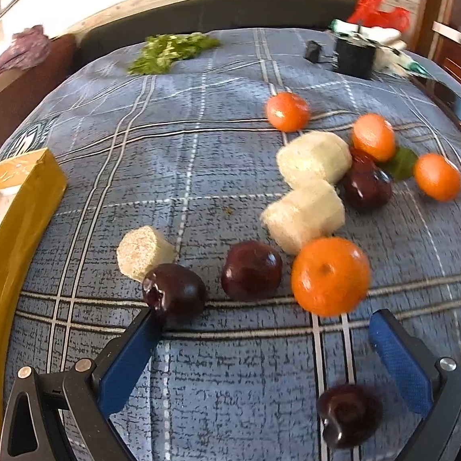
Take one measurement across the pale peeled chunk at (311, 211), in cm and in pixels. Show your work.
Actual size ≈ 3.9 cm
Edge pixels: (271, 236), (338, 196)
Size in the image = sqrt((338 - 271)^2 + (236 - 196)^2) = 78 px
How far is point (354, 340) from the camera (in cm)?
10.5
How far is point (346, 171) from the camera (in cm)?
14.1
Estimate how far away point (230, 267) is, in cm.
10.4
